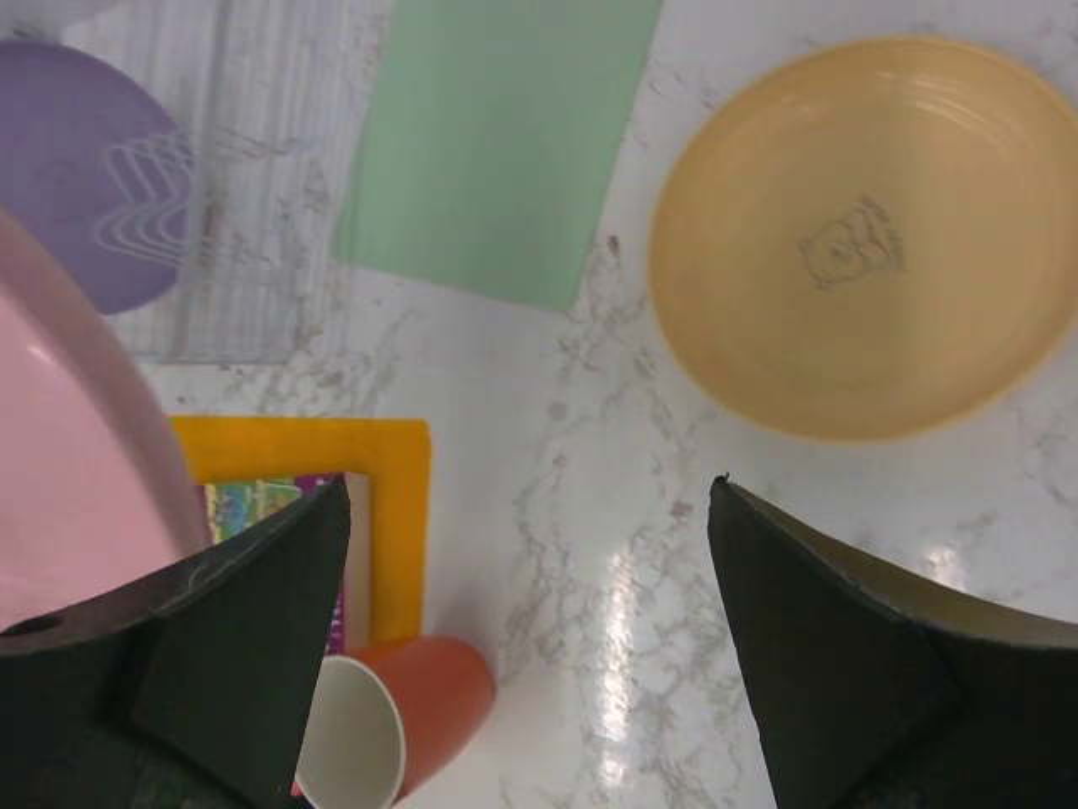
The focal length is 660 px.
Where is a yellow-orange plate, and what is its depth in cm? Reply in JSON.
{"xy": [866, 228], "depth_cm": 32.8}
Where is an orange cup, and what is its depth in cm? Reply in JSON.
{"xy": [398, 707], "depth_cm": 32.4}
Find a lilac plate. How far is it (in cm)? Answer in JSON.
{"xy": [95, 160], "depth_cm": 51.0}
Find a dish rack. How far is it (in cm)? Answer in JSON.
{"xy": [263, 83], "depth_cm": 57.0}
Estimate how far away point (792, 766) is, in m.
0.103
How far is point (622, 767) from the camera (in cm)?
36.9
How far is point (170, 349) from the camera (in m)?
0.593
